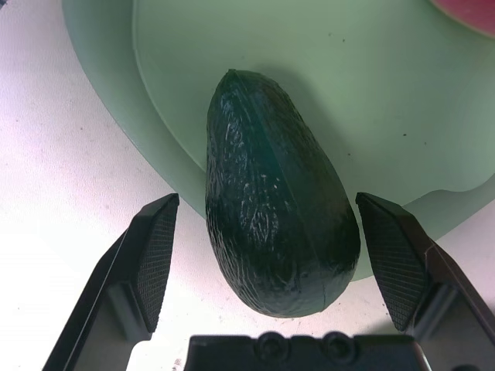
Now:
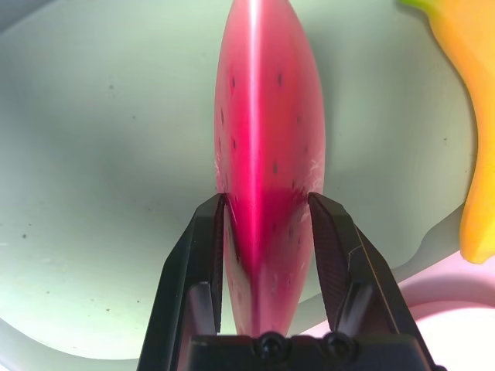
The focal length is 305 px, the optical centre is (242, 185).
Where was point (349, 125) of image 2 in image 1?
out of view
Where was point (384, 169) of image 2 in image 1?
out of view
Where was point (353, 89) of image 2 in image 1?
out of view
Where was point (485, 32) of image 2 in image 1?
out of view
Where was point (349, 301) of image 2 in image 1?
on the gripper
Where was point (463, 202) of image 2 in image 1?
out of view
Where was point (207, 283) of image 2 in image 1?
on the gripper
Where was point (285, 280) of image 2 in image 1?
out of view
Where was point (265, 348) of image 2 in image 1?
on the gripper
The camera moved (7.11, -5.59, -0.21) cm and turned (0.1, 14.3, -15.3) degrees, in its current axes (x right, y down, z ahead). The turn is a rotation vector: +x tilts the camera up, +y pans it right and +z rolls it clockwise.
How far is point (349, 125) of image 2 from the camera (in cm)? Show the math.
Match in image 1: out of view, so can't triangulate
Depth by eye ≈ 14.9 cm
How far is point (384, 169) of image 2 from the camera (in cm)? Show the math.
Match in image 1: out of view, so can't triangulate
Depth by eye ≈ 15.8 cm
